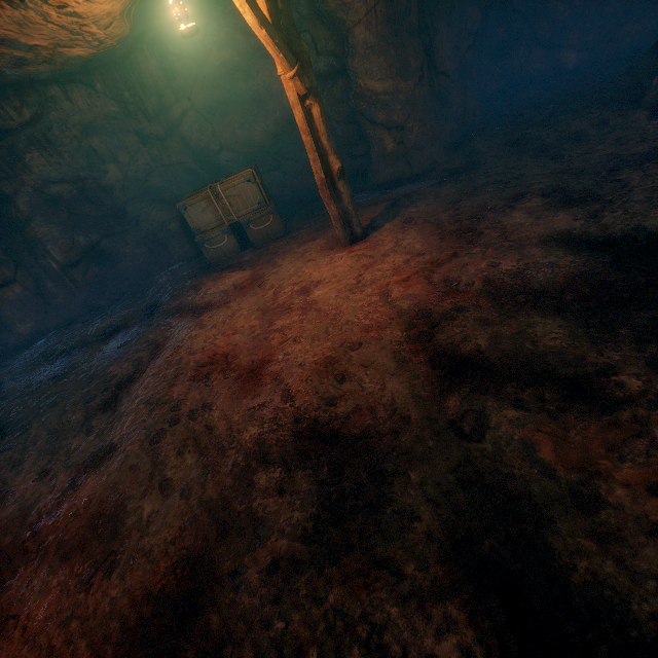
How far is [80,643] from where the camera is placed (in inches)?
87.7

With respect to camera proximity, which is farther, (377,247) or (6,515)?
(377,247)

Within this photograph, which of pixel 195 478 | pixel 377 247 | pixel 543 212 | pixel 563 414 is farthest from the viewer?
pixel 377 247

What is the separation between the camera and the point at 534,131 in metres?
7.38

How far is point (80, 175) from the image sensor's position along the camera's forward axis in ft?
32.5

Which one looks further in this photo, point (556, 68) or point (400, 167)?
point (556, 68)

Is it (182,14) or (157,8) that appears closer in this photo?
(182,14)

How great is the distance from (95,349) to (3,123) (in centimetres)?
590

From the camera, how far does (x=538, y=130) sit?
7.30 metres

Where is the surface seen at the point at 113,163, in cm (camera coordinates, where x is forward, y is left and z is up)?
(1042, 682, 523)

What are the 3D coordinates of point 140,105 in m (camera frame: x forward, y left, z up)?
(9.31, 5.34, 6.33)

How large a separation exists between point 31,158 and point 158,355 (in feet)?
25.9

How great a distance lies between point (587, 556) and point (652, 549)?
28 centimetres

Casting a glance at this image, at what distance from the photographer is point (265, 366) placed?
4074 mm

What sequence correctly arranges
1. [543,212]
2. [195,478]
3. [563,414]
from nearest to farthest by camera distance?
[563,414]
[195,478]
[543,212]

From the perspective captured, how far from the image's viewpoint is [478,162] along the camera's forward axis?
7680mm

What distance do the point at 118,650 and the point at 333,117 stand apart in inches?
462

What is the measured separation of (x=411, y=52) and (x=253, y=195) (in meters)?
5.32

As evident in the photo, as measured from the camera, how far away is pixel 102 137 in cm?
984

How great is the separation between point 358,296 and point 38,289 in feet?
32.3

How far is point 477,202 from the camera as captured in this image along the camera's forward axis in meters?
5.81

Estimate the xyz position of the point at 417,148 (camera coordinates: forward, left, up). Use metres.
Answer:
(8.54, -2.31, 4.68)

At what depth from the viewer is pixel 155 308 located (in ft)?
25.8
